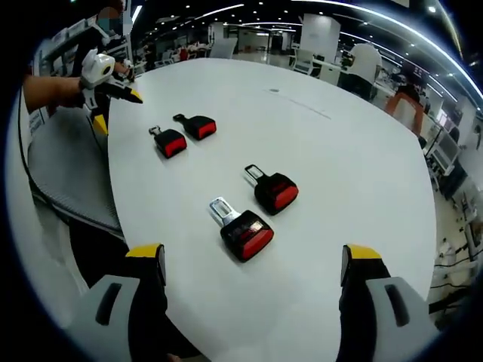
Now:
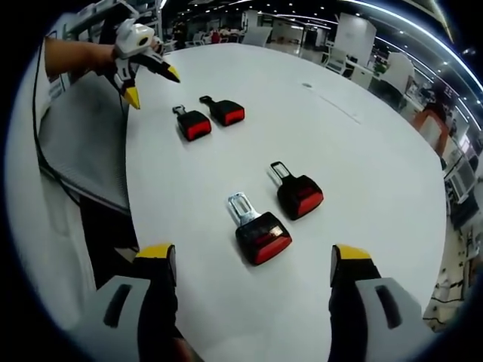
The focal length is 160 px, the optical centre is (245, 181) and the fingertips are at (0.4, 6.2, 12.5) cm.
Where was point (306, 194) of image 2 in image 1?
[281, 188]
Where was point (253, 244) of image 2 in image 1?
[238, 241]
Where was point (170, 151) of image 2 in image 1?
[151, 169]
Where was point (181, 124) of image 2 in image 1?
[158, 144]
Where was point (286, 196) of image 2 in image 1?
[262, 194]
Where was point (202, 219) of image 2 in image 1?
[188, 226]
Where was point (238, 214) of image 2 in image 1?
[220, 217]
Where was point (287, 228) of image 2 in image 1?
[267, 222]
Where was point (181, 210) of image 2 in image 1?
[167, 220]
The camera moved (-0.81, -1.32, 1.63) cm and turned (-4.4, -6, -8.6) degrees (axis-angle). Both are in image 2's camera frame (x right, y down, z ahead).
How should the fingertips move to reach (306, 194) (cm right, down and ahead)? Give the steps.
In image 1: (281, 188)
Lens distortion: small
With the camera's turn undone = (281, 188) rotated by (4.4, 6, 8.6) degrees = (298, 183)
Disparity in y = 183 - 194 = -11 px
Pixels from centre = 183 - 181 = 2 px
Depth = (focal length * move down - pixels from centre * move ahead) / disparity = (160 * (-1.32) - 2 * 1.63) / (-11) = (-211.2 - 3.26) / (-11) = -214.46 / (-11) = 19.5 cm
Right of the camera ~ 7.9 cm
Down from the camera ~ 1.6 cm
Offset = (right, down, depth) - fingertips = (7.9, 1.6, 19.5) - (0.4, 6.2, 12.5) = (7.5, -4.6, 7.0) cm
Between the fingers? no
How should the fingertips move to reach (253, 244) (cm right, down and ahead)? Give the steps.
In image 1: (238, 241)
Lens distortion: too large to triangulate
Depth ~ 15.3 cm
Right of the camera ~ 0.8 cm
Down from the camera ~ 6.4 cm
Offset = (right, down, depth) - fingertips = (0.8, 6.4, 15.3) - (0.4, 6.2, 12.5) = (0.4, 0.2, 2.8) cm
Between the fingers? no
